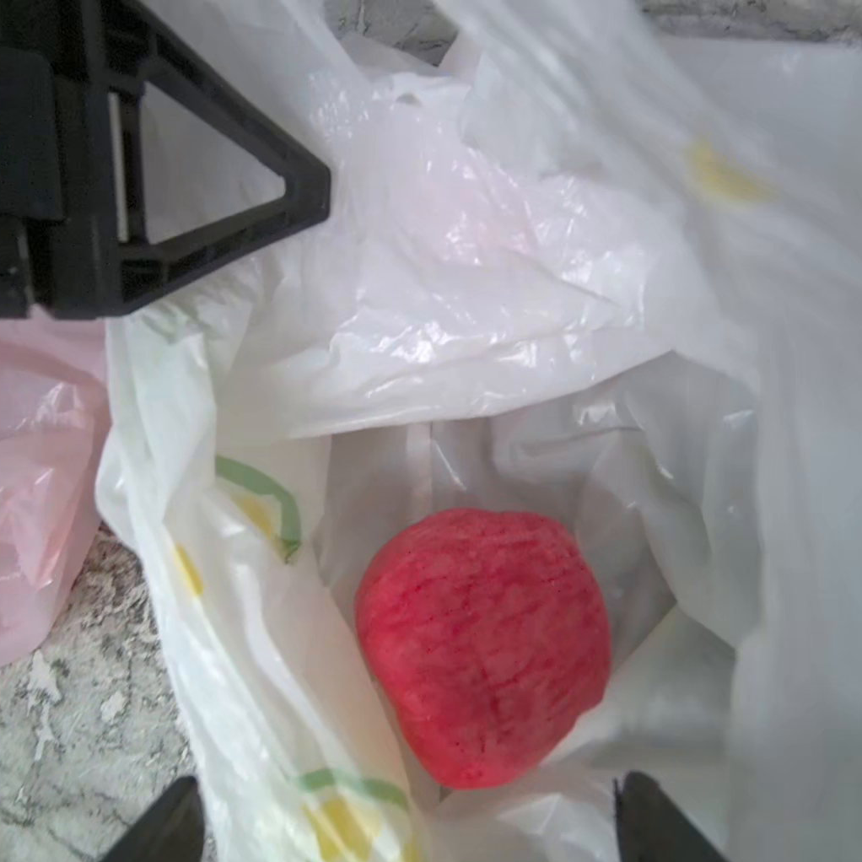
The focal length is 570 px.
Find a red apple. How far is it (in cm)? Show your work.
Pixel: (486, 648)
Endpoints: (385, 692), (597, 583)
Span in the image = √((597 − 385)² + (692 − 583)²) = 238 px
Physical span ≈ 6.5 cm
Distance from the camera = focal length × physical span ÷ span in the image = 570 × 6.5 ÷ 238 = 15.6 cm
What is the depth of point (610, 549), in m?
0.211
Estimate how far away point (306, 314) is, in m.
0.162
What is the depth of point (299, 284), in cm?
16.1
